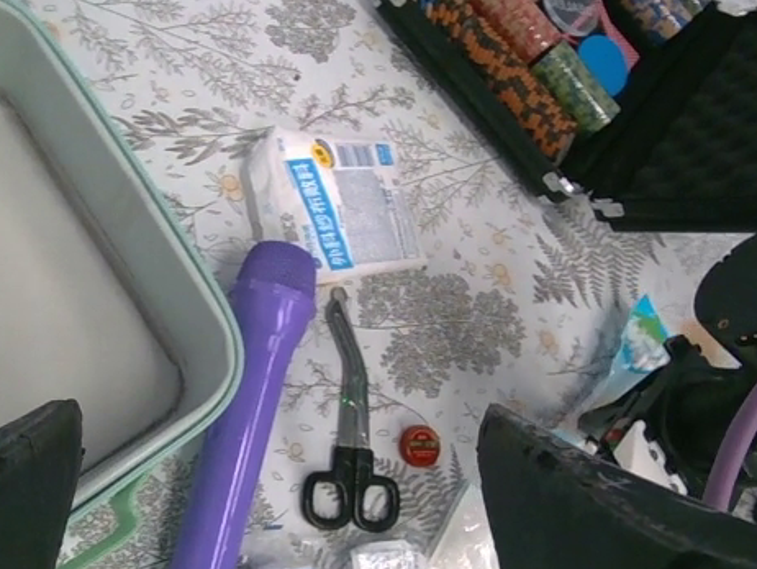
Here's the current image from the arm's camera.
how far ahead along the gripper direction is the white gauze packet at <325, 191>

about 25.8 centimeters

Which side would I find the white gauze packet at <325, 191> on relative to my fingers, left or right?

right

